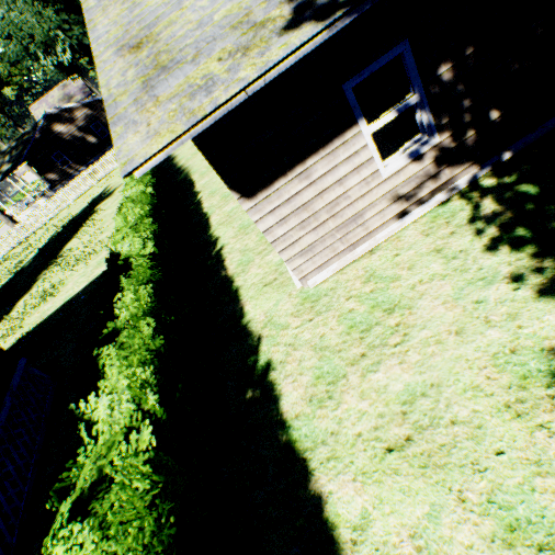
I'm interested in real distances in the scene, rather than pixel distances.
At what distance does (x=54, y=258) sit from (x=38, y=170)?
22896 millimetres

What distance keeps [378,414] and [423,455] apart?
0.66 m

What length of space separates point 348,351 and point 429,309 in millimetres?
1268

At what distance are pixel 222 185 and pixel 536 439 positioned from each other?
11.5 metres

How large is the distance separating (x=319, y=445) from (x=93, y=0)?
910cm

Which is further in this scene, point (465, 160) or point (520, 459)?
point (465, 160)

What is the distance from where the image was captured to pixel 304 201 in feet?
17.8

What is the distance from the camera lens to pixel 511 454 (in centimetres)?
336

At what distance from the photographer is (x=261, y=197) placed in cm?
524

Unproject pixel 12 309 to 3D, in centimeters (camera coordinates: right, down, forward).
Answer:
(-1248, 150, 1686)

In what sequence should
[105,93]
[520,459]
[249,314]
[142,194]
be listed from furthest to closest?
[142,194]
[249,314]
[105,93]
[520,459]

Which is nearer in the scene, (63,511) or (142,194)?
(63,511)

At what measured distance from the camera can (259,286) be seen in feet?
24.1

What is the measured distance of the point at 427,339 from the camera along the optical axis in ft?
15.0

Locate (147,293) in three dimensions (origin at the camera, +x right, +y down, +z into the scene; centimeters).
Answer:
(-219, 26, 599)

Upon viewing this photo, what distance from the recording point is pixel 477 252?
4988 millimetres

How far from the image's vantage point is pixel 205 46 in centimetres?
388

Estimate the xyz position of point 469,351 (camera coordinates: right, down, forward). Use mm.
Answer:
(2286, 872, 4170)

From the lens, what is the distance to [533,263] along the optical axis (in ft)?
14.5

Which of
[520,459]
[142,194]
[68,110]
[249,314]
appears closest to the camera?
[520,459]

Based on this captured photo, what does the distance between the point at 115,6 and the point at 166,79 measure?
12.2ft

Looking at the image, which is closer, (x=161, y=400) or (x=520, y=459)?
(x=520, y=459)

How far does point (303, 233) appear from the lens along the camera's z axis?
575 cm
